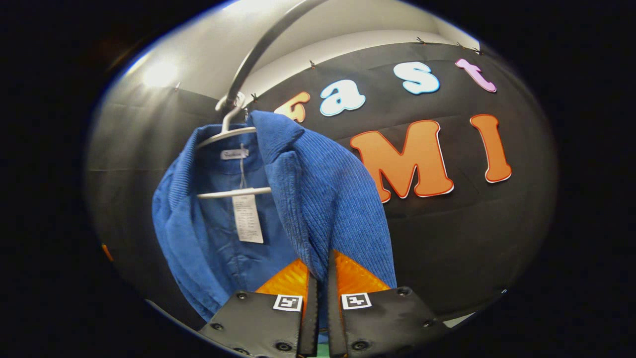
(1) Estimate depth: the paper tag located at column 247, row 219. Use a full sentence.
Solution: The scene depth at the paper tag located at column 247, row 219 is 8.3 inches.
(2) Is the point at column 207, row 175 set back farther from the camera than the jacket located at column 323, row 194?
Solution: Yes
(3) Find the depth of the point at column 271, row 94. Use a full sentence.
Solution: The camera is separated from the point at column 271, row 94 by 37.1 inches.
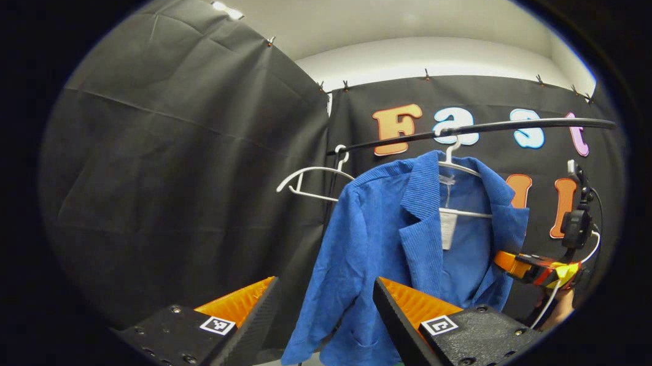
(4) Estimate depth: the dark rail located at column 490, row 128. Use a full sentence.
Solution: The scene depth at the dark rail located at column 490, row 128 is 10.4 inches.
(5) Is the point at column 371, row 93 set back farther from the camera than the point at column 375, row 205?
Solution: Yes
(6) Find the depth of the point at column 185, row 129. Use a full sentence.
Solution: The camera is separated from the point at column 185, row 129 by 19.1 inches.
